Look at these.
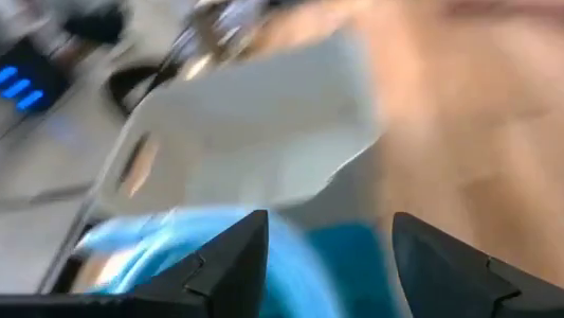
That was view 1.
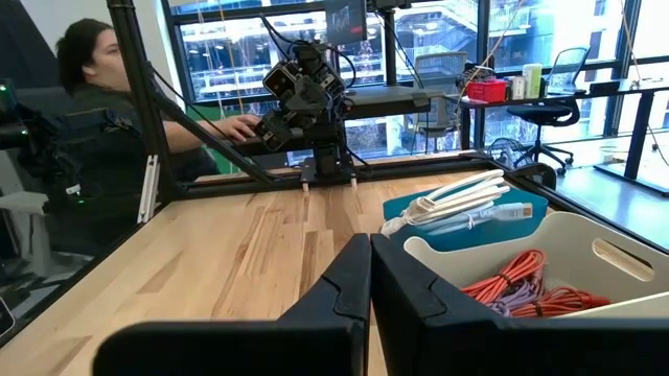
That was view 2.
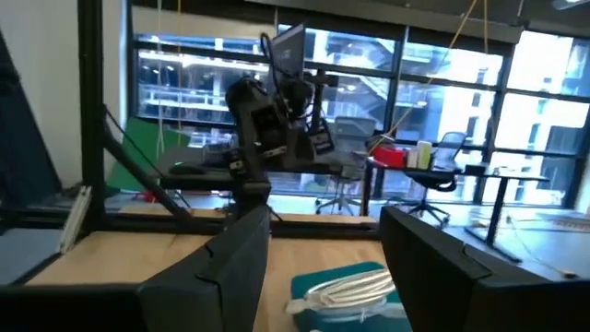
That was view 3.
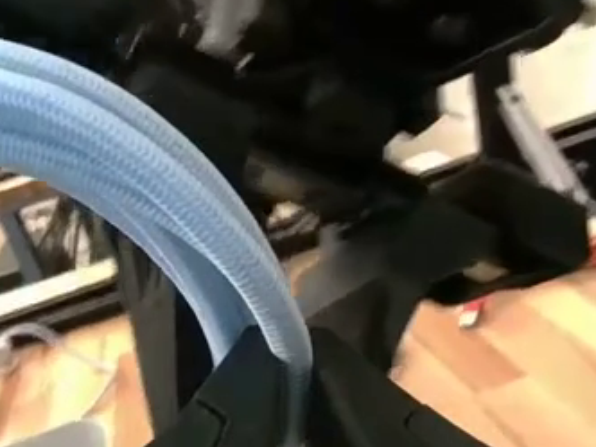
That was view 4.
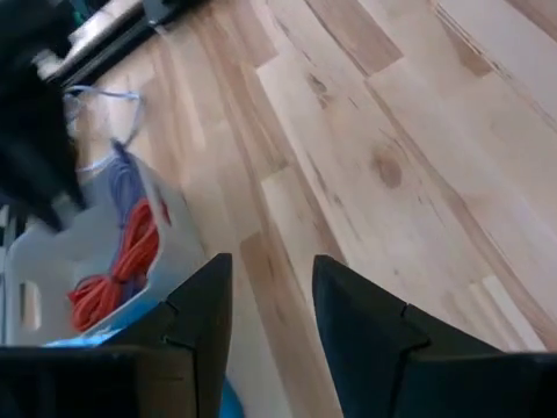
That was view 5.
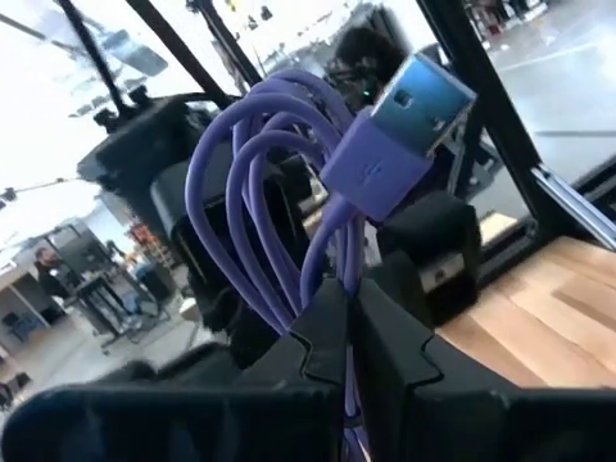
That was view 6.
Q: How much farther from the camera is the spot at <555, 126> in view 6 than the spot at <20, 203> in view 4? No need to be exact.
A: 129 cm
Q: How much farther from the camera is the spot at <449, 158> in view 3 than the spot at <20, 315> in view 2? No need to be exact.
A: 274 cm
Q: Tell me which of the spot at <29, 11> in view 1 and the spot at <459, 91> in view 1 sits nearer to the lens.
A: the spot at <459, 91> in view 1
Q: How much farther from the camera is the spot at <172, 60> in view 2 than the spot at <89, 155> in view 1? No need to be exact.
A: 84 cm
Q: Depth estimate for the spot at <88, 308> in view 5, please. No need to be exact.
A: 36 cm
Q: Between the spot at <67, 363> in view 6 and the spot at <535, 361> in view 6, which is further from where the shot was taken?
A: the spot at <67, 363> in view 6
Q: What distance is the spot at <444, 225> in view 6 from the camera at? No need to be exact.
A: 18 cm
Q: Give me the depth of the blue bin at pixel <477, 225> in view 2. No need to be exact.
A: 37 cm
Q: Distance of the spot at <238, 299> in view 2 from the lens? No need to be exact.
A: 40 cm
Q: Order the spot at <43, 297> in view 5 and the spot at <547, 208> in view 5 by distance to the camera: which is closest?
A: the spot at <547, 208> in view 5
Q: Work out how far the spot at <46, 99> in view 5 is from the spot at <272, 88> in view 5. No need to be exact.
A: 25 cm
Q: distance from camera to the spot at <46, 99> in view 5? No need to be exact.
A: 22 cm
